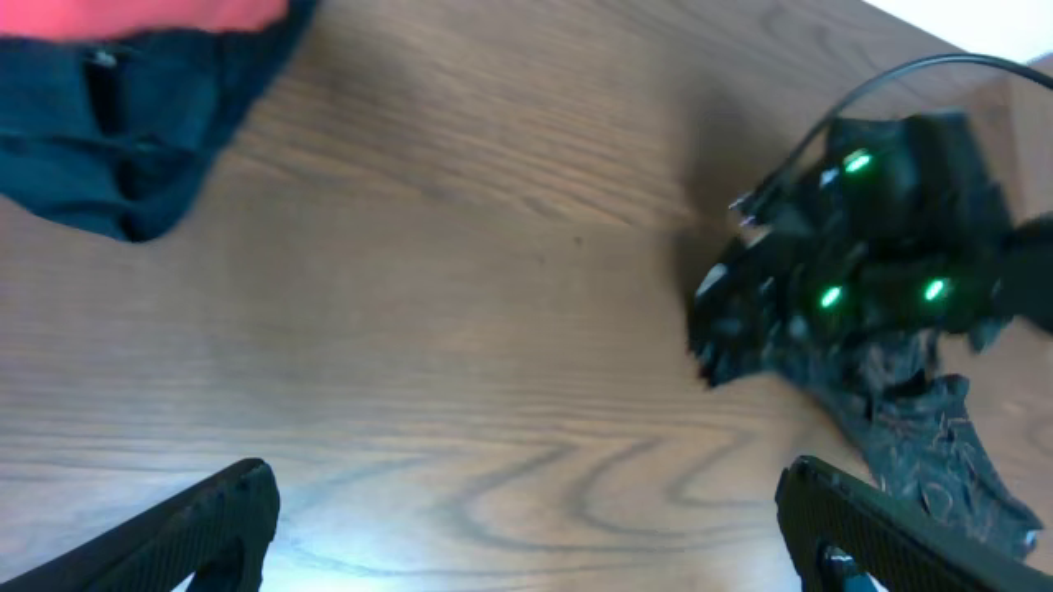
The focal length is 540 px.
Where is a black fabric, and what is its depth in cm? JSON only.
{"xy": [122, 109], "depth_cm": 25.4}
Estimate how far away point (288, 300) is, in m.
0.334
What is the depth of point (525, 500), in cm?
38.7
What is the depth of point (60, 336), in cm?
28.1
